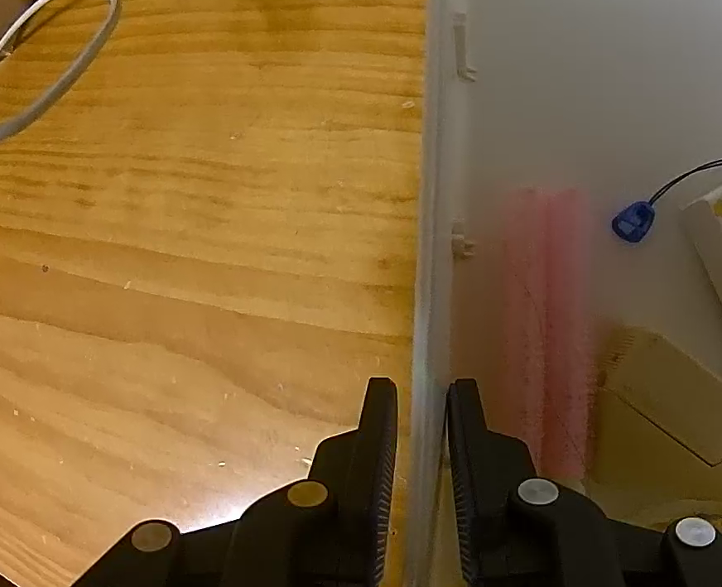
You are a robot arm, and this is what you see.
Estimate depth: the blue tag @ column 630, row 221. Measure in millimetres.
~135 millimetres.

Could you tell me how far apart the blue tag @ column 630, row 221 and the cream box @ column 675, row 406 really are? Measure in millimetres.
~56 millimetres.

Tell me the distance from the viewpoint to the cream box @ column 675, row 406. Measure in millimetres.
~120 millimetres.

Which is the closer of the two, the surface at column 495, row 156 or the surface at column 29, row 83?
The surface at column 495, row 156.

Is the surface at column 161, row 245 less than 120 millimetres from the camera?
No.

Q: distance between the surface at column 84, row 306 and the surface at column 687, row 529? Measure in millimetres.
~201 millimetres.

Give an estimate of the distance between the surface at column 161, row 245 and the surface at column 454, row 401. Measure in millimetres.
~123 millimetres.

